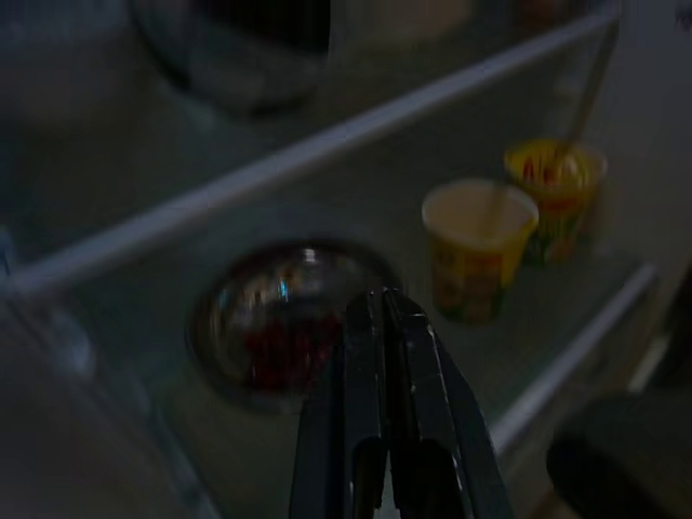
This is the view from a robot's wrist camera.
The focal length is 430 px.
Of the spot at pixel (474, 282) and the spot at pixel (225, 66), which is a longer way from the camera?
the spot at pixel (474, 282)

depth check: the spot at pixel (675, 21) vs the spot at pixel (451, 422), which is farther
the spot at pixel (675, 21)

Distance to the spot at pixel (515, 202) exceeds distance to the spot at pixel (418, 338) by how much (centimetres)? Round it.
31 centimetres

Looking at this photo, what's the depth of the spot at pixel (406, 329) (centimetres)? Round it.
8 centimetres

